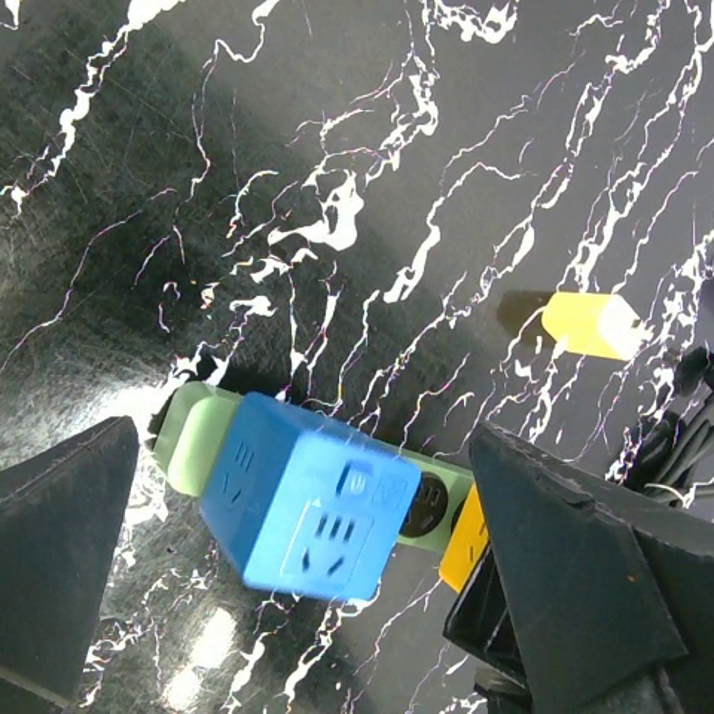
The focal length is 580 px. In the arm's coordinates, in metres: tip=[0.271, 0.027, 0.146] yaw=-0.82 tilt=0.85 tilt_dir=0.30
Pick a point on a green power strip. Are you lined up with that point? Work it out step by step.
Green power strip: at (201, 409)
Where the gripper would land if lowered vertically: (174, 369)
Error right in the image ≈ 0.004 m
Error up in the image ≈ -0.013 m
Image right, in the arm's axes = (cos(yaw), sin(yaw)) = (cos(-0.82), sin(-0.82)) = (0.682, -0.731)
Image up, in the arm's axes = (-sin(yaw), cos(yaw)) = (0.731, 0.682)
Move = error right × image right + error up × image up = 0.004 × (0.682, -0.731) + (-0.013) × (0.731, 0.682) = (-0.007, -0.012) m
New position = tip + move = (0.271, 0.027) + (-0.007, -0.012) = (0.264, 0.015) m
Distance to move = √((-0.007)² + (-0.012)²) = 0.014 m
Lined up (within 0.02 m)? 0.014 < 0.02, so yes
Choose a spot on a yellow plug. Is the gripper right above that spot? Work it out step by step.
Yellow plug: at (469, 536)
Where the gripper would land if lowered vertically: (174, 369)
Error right in the image ≈ 0.135 m
Error up in the image ≈ -0.085 m
Image right, in the arm's axes = (cos(yaw), sin(yaw)) = (cos(-0.82), sin(-0.82)) = (0.682, -0.731)
Image up, in the arm's axes = (-sin(yaw), cos(yaw)) = (0.731, 0.682)
Move = error right × image right + error up × image up = 0.135 × (0.682, -0.731) + (-0.085) × (0.731, 0.682) = (0.030, -0.157) m
New position = tip + move = (0.271, 0.027) + (0.030, -0.157) = (0.301, -0.130) m
Distance to move = √(0.030² + (-0.157)²) = 0.160 m
Lined up (within 0.02 m)? 0.160 ≥ 0.02, so no
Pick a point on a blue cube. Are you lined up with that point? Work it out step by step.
Blue cube: at (307, 499)
Where the gripper would land if lowered vertically: (174, 369)
Error right in the image ≈ 0.025 m
Error up in the image ≈ -0.036 m
Image right, in the arm's axes = (cos(yaw), sin(yaw)) = (cos(-0.82), sin(-0.82)) = (0.682, -0.731)
Image up, in the arm's axes = (-sin(yaw), cos(yaw)) = (0.731, 0.682)
Move = error right × image right + error up × image up = 0.025 × (0.682, -0.731) + (-0.036) × (0.731, 0.682) = (-0.009, -0.043) m
New position = tip + move = (0.271, 0.027) + (-0.009, -0.043) = (0.262, -0.016) m
Distance to move = √((-0.009)² + (-0.043)²) = 0.044 m
Lined up (within 0.02 m)? 0.044 ≥ 0.02, so no
